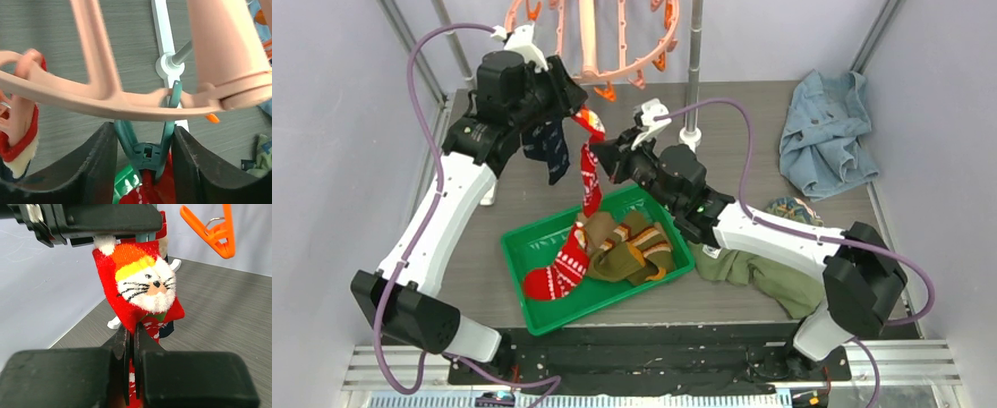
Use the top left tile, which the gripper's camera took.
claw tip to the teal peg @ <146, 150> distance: 0.5 in.
